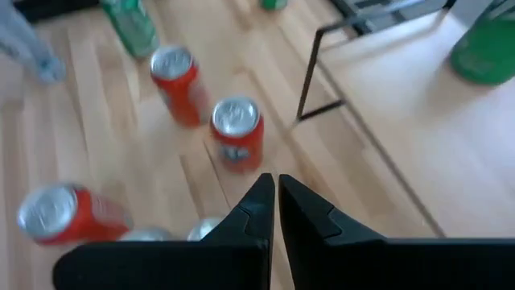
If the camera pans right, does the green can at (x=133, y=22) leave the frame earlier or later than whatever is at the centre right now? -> earlier
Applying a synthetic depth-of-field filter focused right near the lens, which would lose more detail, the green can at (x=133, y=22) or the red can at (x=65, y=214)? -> the green can
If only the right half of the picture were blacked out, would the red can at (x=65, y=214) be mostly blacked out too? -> no
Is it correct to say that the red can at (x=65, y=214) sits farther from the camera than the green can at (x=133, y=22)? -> no
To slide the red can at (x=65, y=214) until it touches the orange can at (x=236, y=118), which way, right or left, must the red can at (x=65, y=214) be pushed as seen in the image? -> right
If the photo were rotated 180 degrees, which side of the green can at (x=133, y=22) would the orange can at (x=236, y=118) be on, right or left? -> left
